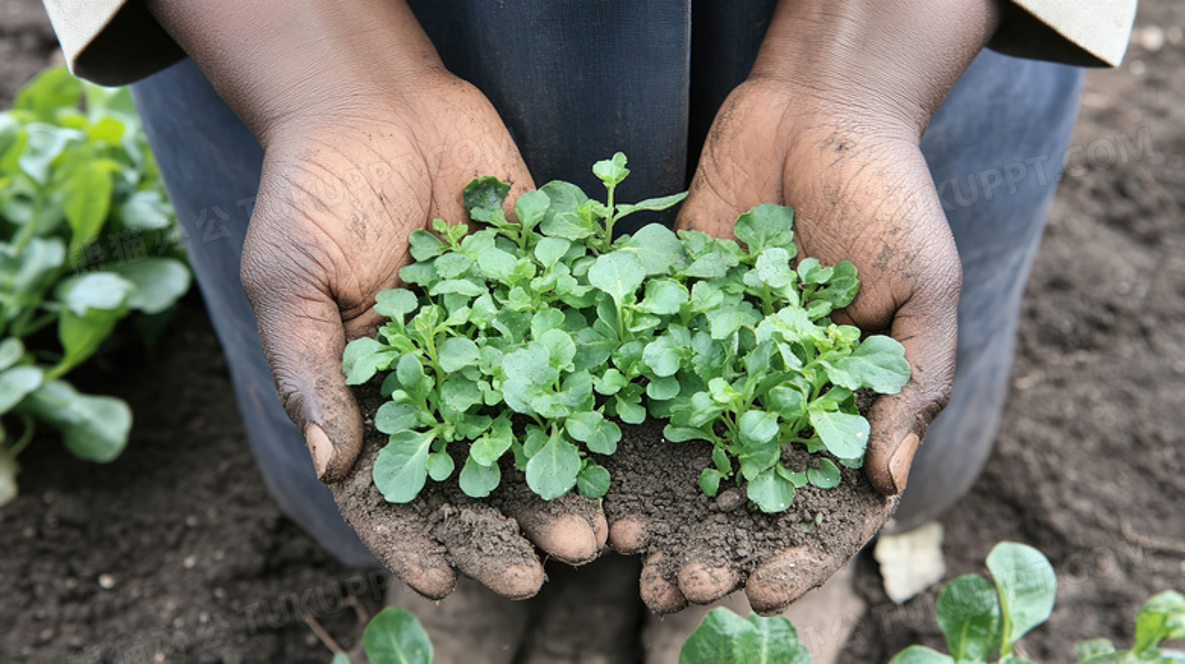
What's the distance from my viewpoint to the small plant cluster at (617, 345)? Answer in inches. It's 20 in away.
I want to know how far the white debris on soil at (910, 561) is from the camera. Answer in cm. Around 69 cm.
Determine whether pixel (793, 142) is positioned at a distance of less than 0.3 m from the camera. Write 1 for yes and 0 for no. 0
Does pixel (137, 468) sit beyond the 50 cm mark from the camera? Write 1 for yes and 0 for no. 1
